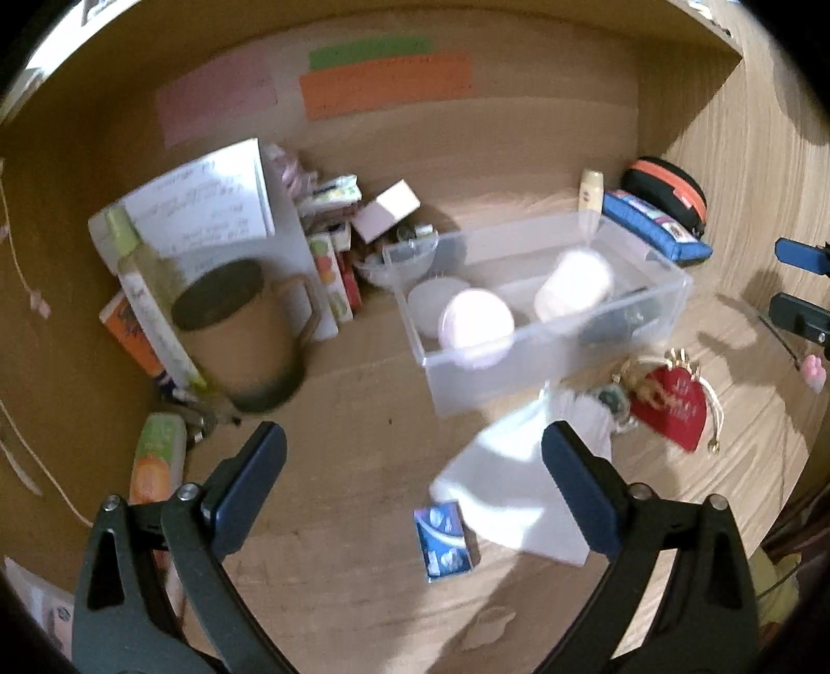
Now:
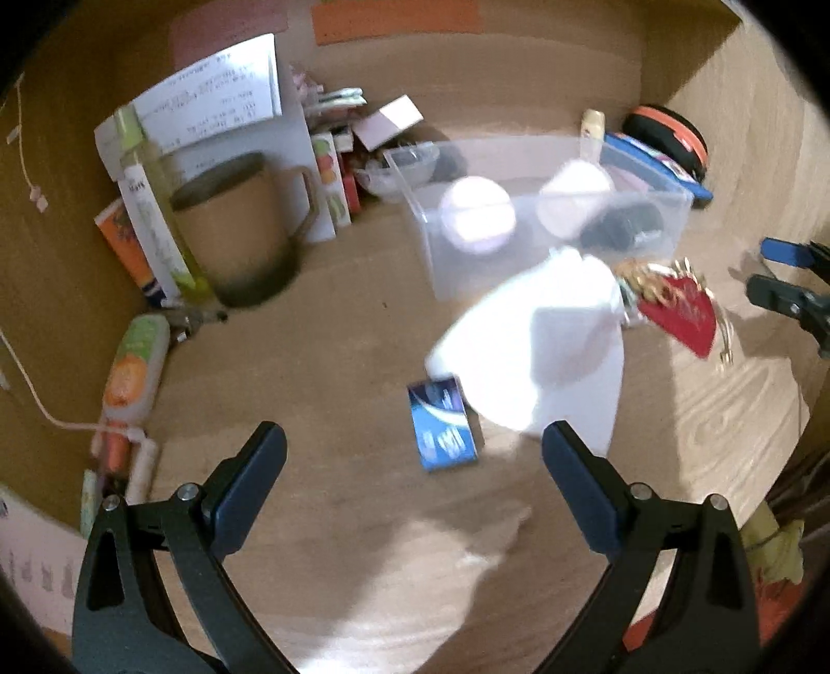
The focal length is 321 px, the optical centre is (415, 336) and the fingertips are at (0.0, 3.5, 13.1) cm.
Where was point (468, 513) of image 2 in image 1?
[464, 612]
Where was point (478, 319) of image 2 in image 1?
[476, 454]
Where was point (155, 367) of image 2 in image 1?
[177, 469]
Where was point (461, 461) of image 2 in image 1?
[459, 573]
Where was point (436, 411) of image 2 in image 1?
[439, 535]
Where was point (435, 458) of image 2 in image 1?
[438, 572]
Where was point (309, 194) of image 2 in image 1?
[311, 300]
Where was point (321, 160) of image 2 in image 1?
[320, 262]
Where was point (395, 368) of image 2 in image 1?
[402, 489]
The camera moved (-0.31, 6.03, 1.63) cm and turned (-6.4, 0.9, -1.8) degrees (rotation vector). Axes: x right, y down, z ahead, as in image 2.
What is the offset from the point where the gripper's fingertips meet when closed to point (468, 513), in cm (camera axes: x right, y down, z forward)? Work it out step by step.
In image 1: (464, 612)
Lens distortion: too large to triangulate
Depth by eye ≈ 13.2 cm
Right of the camera ≈ 2.5 cm
Down from the camera ≈ 8.2 cm
Offset = (right, down, depth) - fingertips = (2.5, 8.2, 13.2) - (0.0, 3.5, 13.1) = (2.5, 4.7, 0.1) cm
Is that point where the fingertips would close? no
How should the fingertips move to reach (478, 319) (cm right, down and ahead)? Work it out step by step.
In image 1: (476, 454)
Lens distortion: too large to triangulate
Depth by eye ≈ 17.2 cm
Right of the camera = (x - centre x) · depth / focal length = (478 - 415) · 17.2 / 321 = 3.4 cm
Down from the camera = (y - centre y) · depth / focal length = (319 - 336) · 17.2 / 321 = -0.9 cm
Offset = (right, down, depth) - fingertips = (3.4, -0.9, 17.2) - (0.0, 3.5, 13.1) = (3.4, -4.4, 4.1) cm
Is that point where the fingertips would close? no
